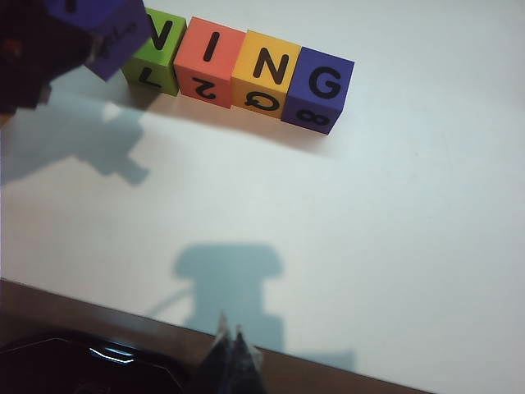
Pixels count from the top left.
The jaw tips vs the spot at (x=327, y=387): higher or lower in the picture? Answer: The jaw tips are higher in the picture.
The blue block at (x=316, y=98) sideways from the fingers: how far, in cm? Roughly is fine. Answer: About 5 centimetres right, I think.
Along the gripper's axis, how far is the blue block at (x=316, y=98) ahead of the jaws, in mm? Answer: About 264 millimetres along the axis.
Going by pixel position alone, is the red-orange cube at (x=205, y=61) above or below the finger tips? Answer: The red-orange cube at (x=205, y=61) appears above the finger tips in the photo.
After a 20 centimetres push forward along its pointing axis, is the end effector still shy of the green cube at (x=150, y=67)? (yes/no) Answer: yes
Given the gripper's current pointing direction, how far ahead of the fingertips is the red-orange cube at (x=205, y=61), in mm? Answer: Approx. 277 millimetres.
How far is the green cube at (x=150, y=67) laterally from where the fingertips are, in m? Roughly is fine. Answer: That's 0.10 metres left.
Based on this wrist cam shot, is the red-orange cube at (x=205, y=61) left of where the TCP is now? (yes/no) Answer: yes
